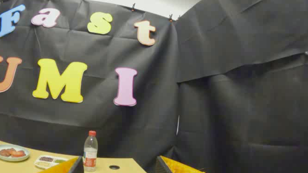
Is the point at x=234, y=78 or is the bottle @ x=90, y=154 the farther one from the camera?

The point at x=234, y=78.

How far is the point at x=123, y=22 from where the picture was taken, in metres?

Around 1.166 metres.

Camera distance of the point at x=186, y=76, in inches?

Around 45.1 inches.

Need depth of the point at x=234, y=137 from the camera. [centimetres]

Around 66.1 centimetres.

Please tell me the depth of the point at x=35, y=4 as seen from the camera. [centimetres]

Around 78.3 centimetres.

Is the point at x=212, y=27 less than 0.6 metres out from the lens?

No.

